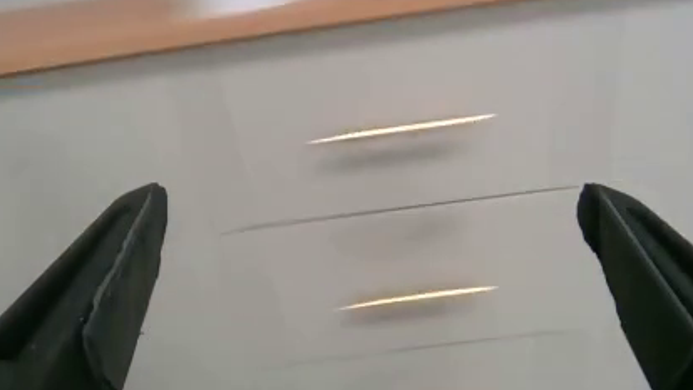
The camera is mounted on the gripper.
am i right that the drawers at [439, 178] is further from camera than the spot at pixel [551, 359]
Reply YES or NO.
NO
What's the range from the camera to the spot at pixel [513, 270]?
68.7 centimeters
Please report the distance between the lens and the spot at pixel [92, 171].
58.8 centimeters
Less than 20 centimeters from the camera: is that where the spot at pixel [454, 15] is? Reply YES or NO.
NO
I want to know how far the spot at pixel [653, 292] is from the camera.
10.0 centimeters
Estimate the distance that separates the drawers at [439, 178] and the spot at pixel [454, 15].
17.5 centimeters
